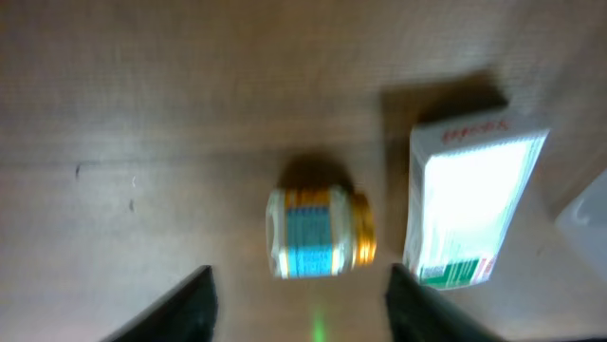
need width of the small gold-capped jar
(in mm)
Answer:
~52 millimetres
What depth does the camera see the small gold-capped jar at, in mm?
Answer:
~146 millimetres
